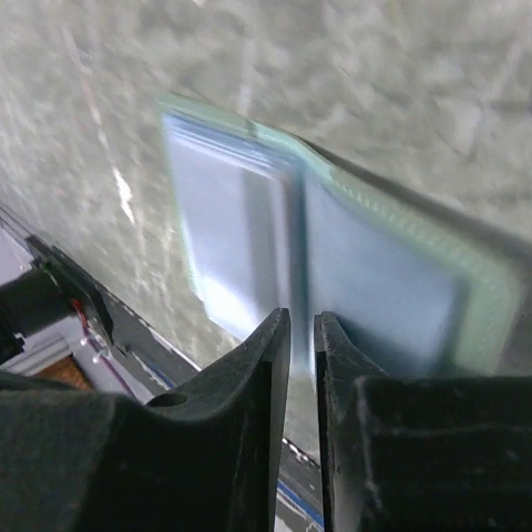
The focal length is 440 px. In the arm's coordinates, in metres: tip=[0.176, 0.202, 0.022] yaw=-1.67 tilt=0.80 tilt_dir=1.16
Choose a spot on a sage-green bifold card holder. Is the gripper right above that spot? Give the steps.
Sage-green bifold card holder: pixel (285, 229)
Spot straight below the gripper: (322, 303)
Error right in the picture ≈ -0.016 m
Error up in the picture ≈ 0.025 m
Picture right, in the arm's axes = (cos(yaw), sin(yaw)) = (cos(-1.67), sin(-1.67)) = (-0.099, -0.995)
Picture up, in the arm's axes = (-sin(yaw), cos(yaw)) = (0.995, -0.099)
Move = error right * picture right + error up * picture up = -0.016 * (-0.099, -0.995) + 0.025 * (0.995, -0.099) = (0.026, 0.013) m
New position = tip + move = (0.176, 0.202) + (0.026, 0.013) = (0.202, 0.215) m
Distance to move = sqrt(0.026^2 + 0.013^2) = 0.029 m
Lined up (within 0.02 m)? 0.029 >= 0.02, so no
